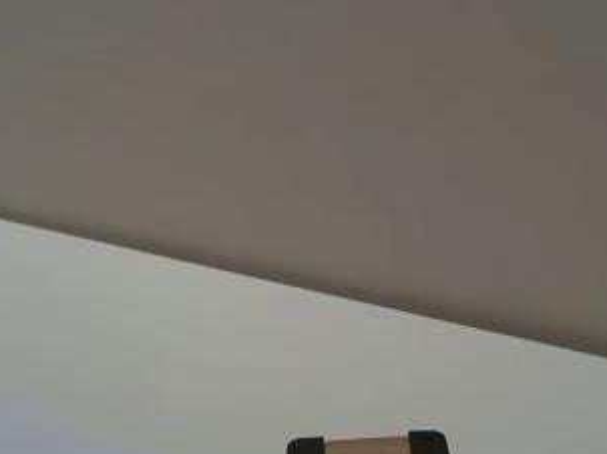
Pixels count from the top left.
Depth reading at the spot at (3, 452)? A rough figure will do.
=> 321 millimetres.
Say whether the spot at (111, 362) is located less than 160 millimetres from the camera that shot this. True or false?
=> False.
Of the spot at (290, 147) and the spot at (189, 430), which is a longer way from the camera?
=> The spot at (290, 147).
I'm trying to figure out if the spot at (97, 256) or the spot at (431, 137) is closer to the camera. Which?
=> The spot at (431, 137).
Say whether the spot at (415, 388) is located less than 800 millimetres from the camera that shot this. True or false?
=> True.
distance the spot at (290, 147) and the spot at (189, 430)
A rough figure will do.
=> 150 millimetres.
